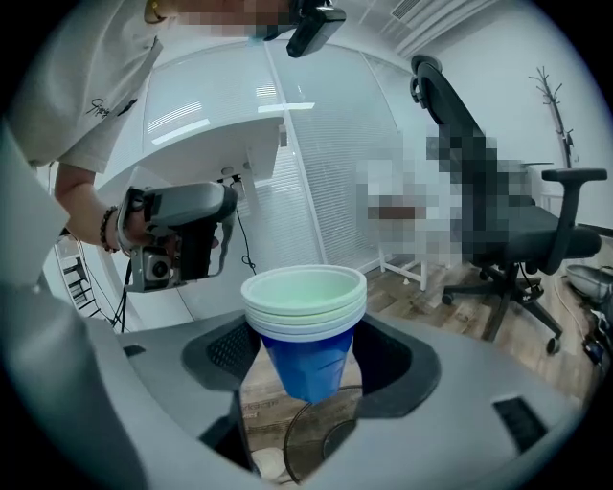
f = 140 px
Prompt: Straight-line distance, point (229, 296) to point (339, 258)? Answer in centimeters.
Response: Roughly 84.9 centimeters.

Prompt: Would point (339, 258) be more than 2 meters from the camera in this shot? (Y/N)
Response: N.

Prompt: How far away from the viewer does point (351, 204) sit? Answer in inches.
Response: Roughly 41.2 inches.

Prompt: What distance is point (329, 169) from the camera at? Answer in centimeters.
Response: Roughly 96.5 centimeters.

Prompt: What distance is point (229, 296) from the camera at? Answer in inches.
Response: Roughly 35.4 inches.

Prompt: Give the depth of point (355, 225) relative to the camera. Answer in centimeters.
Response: Roughly 108.1 centimeters.

